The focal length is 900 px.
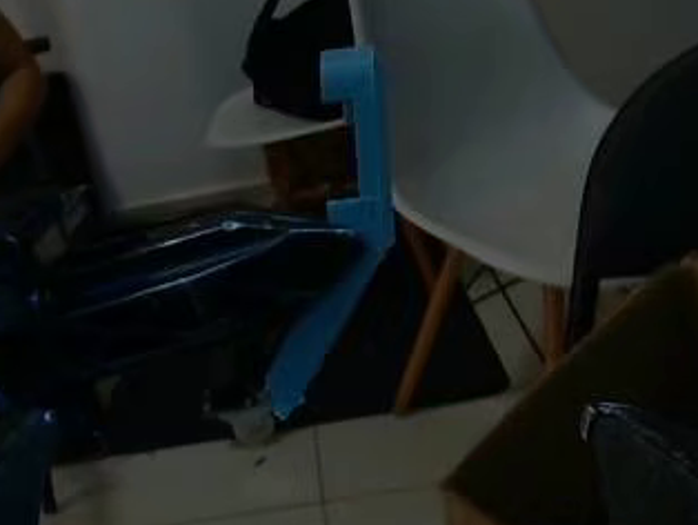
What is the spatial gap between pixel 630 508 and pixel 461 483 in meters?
0.434

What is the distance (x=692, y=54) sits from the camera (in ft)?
2.330

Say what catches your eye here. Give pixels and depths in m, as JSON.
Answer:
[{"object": "seated person", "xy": [1, 92], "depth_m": 1.420}]

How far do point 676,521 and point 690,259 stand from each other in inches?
25.38

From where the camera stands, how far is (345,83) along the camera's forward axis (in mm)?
198

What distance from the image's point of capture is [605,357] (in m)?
0.639

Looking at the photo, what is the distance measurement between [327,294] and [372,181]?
0.088 ft

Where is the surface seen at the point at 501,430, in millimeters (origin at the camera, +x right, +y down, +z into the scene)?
(91, 102, 556)

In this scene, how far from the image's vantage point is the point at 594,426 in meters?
0.116

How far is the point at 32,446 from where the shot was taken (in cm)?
9.7

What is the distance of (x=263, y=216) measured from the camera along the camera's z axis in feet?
0.629

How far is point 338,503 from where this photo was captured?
4.307 ft

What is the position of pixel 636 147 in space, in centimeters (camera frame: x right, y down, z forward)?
(21.4, -8.6, 71.3)

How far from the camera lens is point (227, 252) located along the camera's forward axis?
0.188 m
